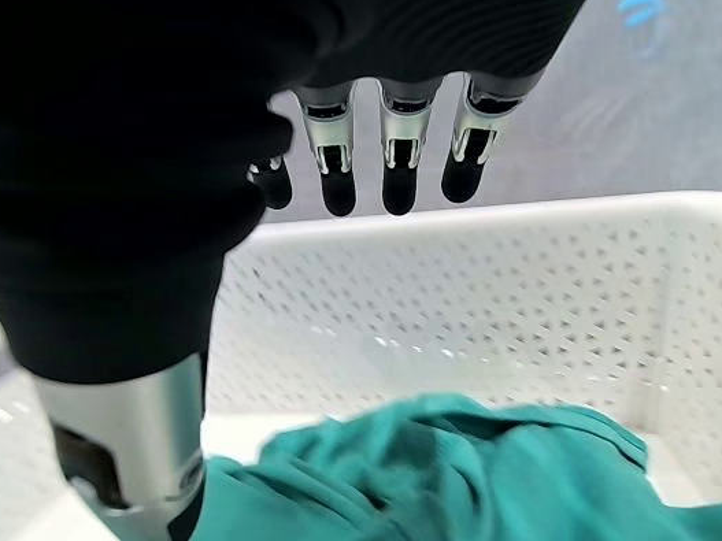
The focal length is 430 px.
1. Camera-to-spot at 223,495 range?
0.187m
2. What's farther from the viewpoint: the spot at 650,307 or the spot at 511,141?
the spot at 511,141
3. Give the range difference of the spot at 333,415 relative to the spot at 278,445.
0.075m
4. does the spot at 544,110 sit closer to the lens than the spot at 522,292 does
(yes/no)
no
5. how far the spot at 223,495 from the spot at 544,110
0.377m
